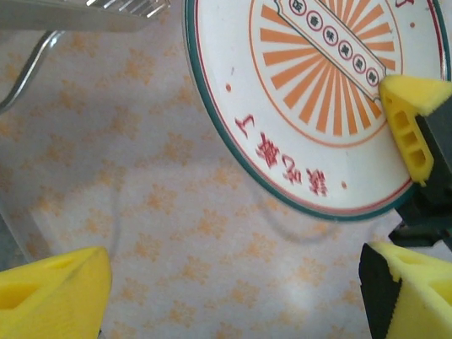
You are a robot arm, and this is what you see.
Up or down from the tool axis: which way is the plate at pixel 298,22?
up
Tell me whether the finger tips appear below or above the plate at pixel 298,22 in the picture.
Below.
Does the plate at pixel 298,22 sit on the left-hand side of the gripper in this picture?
No.
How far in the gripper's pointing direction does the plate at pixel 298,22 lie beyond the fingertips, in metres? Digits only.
0.117
